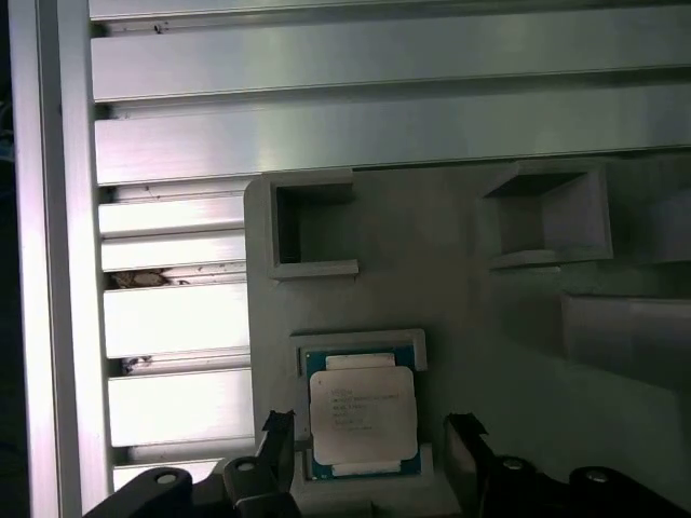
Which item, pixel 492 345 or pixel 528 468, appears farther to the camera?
pixel 492 345

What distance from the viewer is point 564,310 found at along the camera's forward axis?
0.192m

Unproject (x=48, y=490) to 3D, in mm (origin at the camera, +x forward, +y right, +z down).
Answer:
(188, -133, 101)

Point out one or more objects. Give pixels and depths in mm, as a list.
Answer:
- small silvery square cpu (362, 409): 174 mm

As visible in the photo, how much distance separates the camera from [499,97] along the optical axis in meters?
0.202

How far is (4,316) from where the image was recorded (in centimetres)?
114.6

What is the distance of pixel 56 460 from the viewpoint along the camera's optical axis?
0.190 m

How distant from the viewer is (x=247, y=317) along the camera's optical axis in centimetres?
19.5

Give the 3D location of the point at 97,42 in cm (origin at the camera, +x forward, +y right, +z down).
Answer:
(19.8, -11.6, -10.4)

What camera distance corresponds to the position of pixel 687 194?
0.165 meters

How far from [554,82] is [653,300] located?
118mm

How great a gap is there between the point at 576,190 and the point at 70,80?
0.750 feet

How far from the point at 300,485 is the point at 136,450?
80 mm

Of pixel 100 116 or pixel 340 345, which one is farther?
pixel 100 116

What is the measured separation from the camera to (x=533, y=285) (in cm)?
19.3

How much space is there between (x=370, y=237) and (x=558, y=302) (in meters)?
0.090

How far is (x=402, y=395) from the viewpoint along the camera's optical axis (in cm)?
17.5

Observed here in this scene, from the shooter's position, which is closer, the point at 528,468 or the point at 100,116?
the point at 528,468
